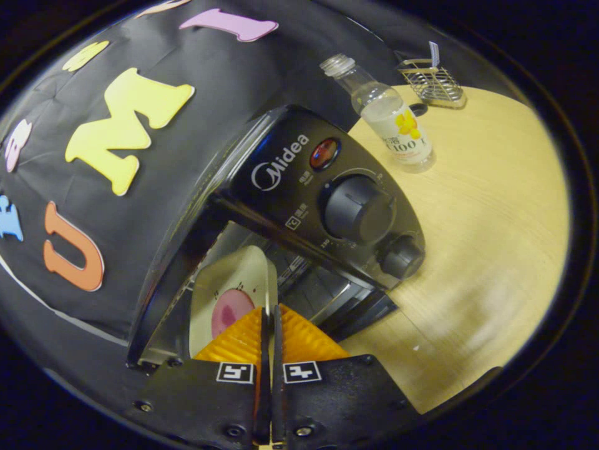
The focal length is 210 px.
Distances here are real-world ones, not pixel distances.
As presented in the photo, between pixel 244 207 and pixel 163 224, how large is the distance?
0.486 meters

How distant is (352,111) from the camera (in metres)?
0.499

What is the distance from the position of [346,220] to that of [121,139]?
55.6 cm

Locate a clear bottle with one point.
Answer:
(395, 122)

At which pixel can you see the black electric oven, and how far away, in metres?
(304,169), 0.090 metres

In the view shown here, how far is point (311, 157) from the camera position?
89 mm

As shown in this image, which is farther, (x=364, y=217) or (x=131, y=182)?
(x=131, y=182)

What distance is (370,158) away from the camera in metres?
0.104

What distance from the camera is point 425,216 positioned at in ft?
0.677

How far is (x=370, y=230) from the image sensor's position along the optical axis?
102 millimetres

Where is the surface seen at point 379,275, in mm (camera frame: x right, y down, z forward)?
(68, 47, 153)

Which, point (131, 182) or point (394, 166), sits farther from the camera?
point (131, 182)

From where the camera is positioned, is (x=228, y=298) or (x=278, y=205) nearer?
(x=278, y=205)

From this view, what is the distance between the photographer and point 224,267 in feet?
0.666

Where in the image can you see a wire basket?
(432, 81)

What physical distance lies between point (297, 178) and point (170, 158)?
1.461ft

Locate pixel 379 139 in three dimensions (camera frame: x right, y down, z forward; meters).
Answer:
(0.163, -0.188, 0.339)

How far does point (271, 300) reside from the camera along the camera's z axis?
0.449ft

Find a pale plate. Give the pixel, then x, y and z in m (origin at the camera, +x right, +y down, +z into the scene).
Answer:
[233,282], at (-0.065, 0.065, 0.185)

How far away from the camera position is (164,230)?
448mm

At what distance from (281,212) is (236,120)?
0.431 meters
